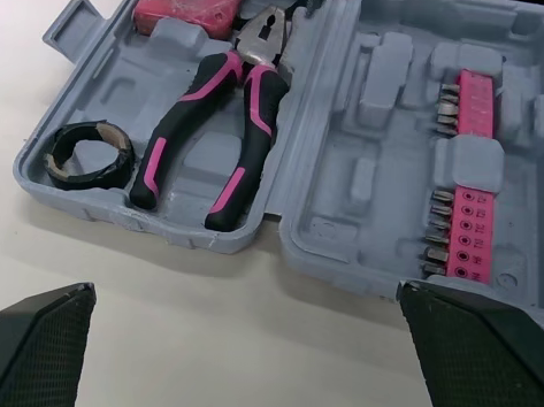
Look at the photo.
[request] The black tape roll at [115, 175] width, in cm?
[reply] Looks like 4.5 cm.
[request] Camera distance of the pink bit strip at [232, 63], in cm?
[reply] 24.8 cm from the camera.
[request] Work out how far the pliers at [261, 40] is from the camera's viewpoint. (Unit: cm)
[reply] It's about 26.3 cm away.
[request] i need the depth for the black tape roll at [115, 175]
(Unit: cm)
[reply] It's about 22.2 cm away.
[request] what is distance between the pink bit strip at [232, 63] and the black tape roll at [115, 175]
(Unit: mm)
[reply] That's roughly 93 mm.
